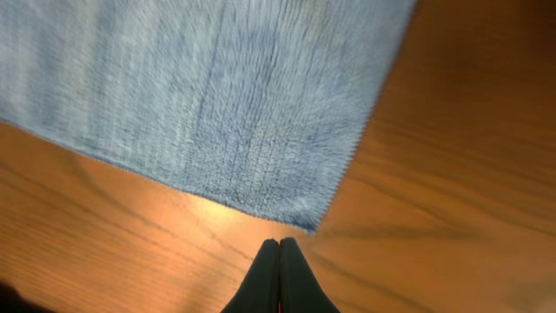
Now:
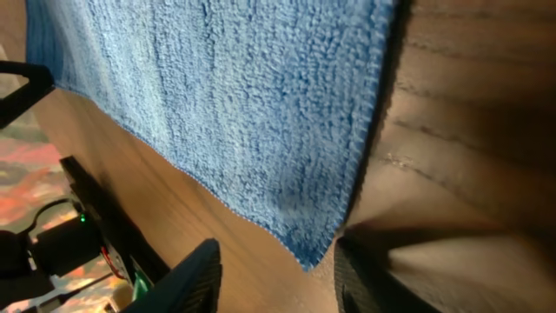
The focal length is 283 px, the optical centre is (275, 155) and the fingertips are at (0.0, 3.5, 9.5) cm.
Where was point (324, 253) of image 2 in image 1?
[318, 224]
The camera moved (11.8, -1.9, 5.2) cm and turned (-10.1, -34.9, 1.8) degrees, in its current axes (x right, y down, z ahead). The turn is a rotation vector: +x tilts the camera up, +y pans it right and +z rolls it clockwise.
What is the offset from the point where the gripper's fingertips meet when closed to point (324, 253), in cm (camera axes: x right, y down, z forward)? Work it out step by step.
Same point in image 1: (318, 224)
Lens distortion: small
With the camera's turn undone = (318, 224) rotated by (10.1, 34.9, -1.8) degrees = (541, 181)
Parallax in x = 541 − 324 = 217 px
Pixels from centre = 541 − 275 = 266 px
Depth = (focal length × move right − pixels from centre × move ahead) / parallax = (283 × 11.8 − 266 × 5.2) / 217 = (3339.4 − 1383.2) / 217 = 1956.2 / 217 = 9.0 cm
Right of the camera = (x − centre x) × depth / focal length = (324 − 275) × 9.0 / 283 = 1.6 cm
Down from the camera = (y − centre y) × depth / focal length = (253 − 155) × 9.0 / 283 = 3.1 cm
Offset = (right, down, depth) − fingertips = (1.6, 3.1, 9.0) − (0.0, 3.5, 9.5) = (1.6, -0.4, -0.5) cm
Between the fingers? yes
